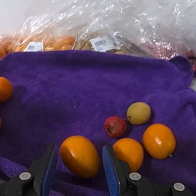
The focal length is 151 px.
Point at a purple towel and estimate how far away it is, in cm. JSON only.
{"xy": [77, 80], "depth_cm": 24.1}
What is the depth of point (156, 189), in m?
0.07
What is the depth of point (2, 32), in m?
0.41
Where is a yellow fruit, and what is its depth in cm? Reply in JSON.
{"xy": [138, 113], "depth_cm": 15.5}
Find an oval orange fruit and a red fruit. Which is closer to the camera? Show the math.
Oval orange fruit: at (79, 156), depth ≈ 11.7 cm
Red fruit: at (115, 126), depth ≈ 14.9 cm
Depths: 11.7 < 14.9
Closer: oval orange fruit
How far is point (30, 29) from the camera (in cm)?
33.1
